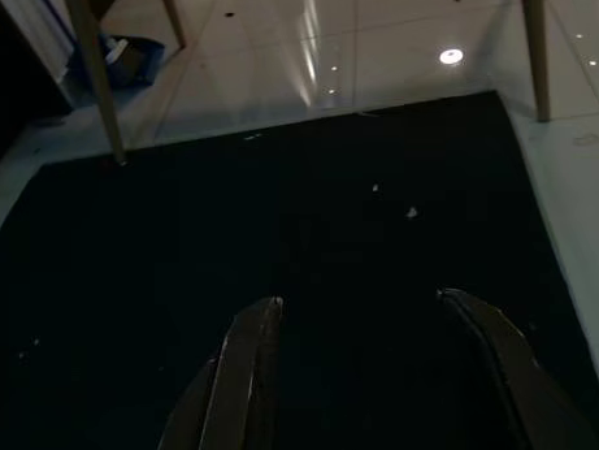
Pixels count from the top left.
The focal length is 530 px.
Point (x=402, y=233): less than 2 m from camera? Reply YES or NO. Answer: YES
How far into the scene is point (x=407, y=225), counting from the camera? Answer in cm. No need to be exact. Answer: About 104 cm
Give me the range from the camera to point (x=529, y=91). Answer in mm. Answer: About 1236 mm
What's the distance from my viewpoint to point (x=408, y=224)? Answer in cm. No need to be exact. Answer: About 105 cm
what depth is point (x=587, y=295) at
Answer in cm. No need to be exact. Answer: About 85 cm
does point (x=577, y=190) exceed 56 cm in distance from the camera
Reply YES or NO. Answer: YES
